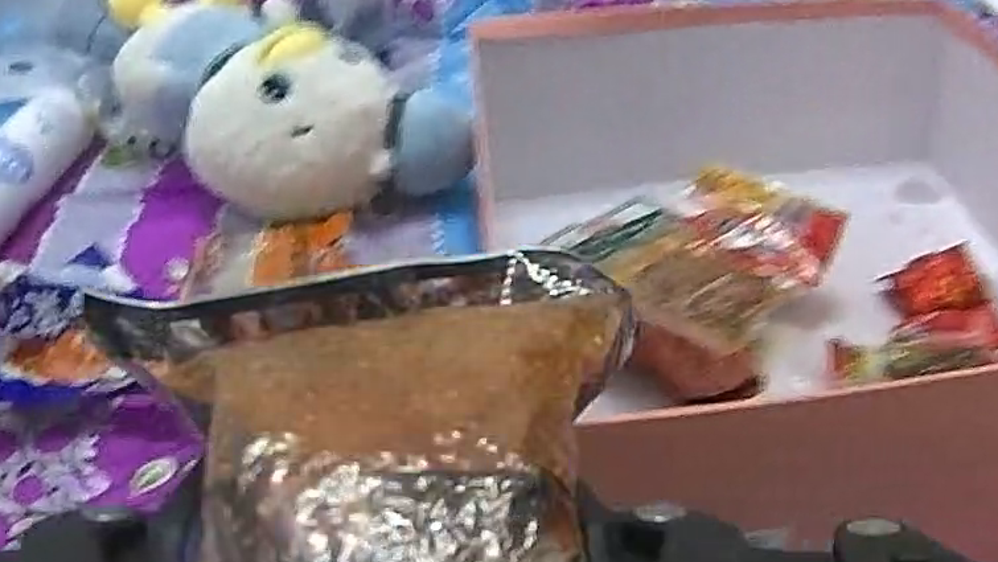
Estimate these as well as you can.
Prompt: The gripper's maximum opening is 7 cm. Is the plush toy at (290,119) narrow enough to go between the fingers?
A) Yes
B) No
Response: B) No

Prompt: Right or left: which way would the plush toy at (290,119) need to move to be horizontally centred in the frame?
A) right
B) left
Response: A) right

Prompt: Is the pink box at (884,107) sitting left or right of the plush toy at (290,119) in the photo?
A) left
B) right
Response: B) right

